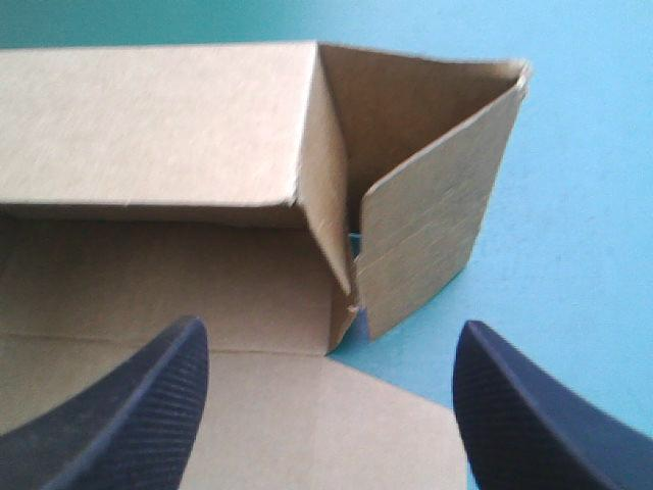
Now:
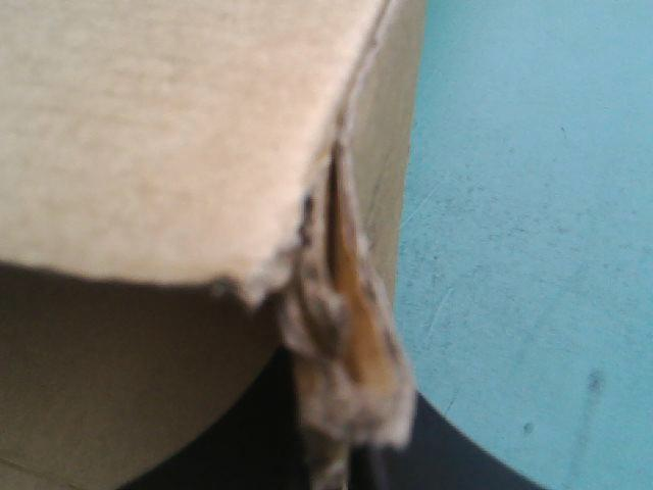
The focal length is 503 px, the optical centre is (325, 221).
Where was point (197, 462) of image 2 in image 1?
on the gripper
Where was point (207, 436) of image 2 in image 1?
on the gripper
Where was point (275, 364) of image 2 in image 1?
on the gripper
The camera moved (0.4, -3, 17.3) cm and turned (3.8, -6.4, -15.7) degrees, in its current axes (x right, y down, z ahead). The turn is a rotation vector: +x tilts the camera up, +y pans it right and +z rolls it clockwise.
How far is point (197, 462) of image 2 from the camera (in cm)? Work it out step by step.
Same point in image 1: it moves with the camera, so can't triangulate
Depth ≈ 6.4 cm
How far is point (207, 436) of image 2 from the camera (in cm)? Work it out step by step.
Same point in image 1: it moves with the camera, so can't triangulate
Depth ≈ 7.1 cm
